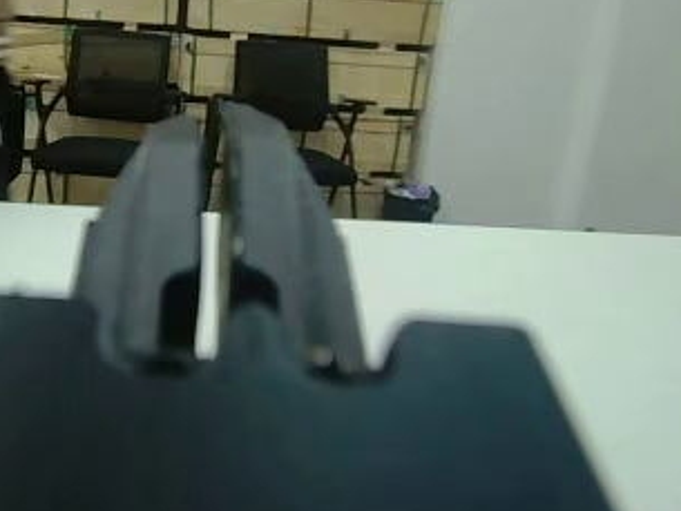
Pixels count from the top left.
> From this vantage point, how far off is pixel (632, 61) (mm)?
2601 mm
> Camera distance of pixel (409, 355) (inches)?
2.5 in
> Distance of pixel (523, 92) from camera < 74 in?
No
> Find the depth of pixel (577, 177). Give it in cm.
274.6 cm
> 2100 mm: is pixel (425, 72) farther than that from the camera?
Yes
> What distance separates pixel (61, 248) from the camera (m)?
0.523 m
